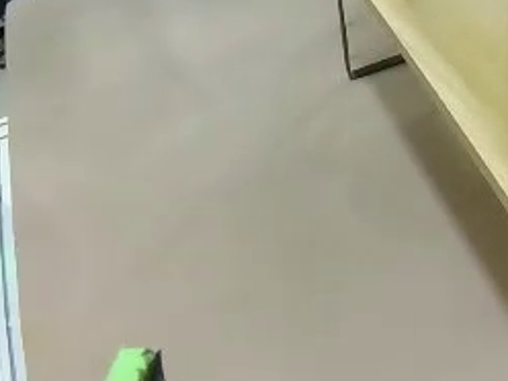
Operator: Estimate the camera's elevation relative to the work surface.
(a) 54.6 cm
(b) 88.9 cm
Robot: a
